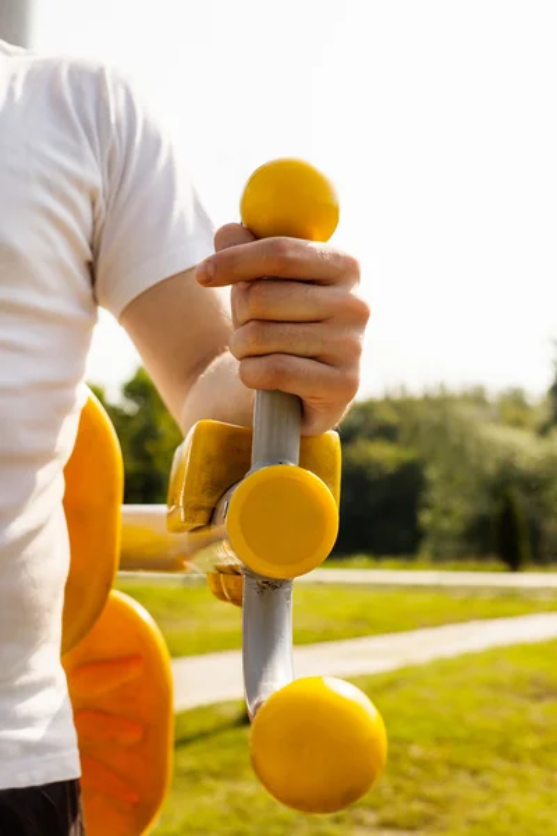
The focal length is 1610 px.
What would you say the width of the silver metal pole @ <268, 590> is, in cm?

Best guess: 3.2 centimeters.

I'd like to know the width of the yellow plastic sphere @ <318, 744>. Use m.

My estimate is 0.086 meters.

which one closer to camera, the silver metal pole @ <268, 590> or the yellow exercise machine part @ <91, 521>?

The silver metal pole is closer to the camera.

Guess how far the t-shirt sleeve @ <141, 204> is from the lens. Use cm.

Roughly 152.7 centimeters from the viewpoint.

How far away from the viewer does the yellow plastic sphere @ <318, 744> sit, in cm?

Maybe 102.5 centimeters.

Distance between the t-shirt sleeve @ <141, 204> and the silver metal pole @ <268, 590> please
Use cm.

Somewhere around 52.0 centimeters.

